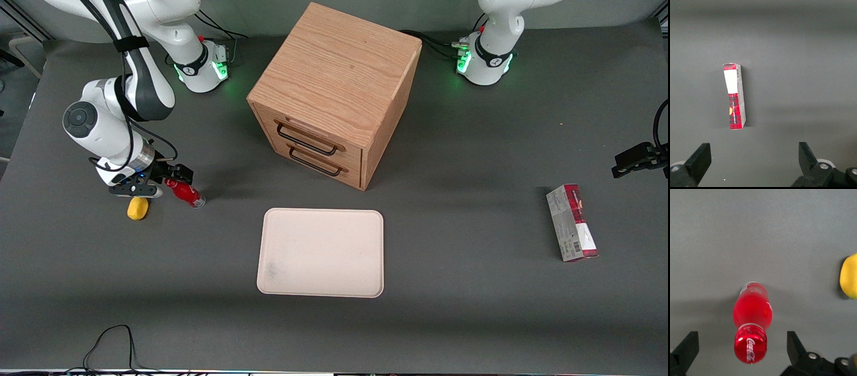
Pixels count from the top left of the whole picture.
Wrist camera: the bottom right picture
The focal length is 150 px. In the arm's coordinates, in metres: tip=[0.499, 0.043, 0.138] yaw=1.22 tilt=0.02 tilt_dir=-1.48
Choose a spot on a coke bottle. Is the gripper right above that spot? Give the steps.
Coke bottle: pixel (751, 317)
Spot straight below the gripper: (740, 334)
Offset right in the image: about 0.011 m
Offset up in the image: about 0.016 m
Image right, in the arm's axes = (cos(yaw), sin(yaw)) = (cos(1.22), sin(1.22)) = (0.344, 0.939)
Image up, in the arm's axes = (-sin(yaw), cos(yaw)) = (-0.939, 0.344)
Move = offset right * image right + offset up * image up = 0.011 * (0.344, 0.939) + 0.016 * (-0.939, 0.344) = (-0.011, 0.016) m
Goal = tip + move = (0.499, 0.043) + (-0.011, 0.016) = (0.488, 0.059) m
Length of the move = sqrt((-0.011)^2 + 0.016^2) = 0.019 m
Lined up (within 0.02 m)? 0.019 < 0.02, so yes
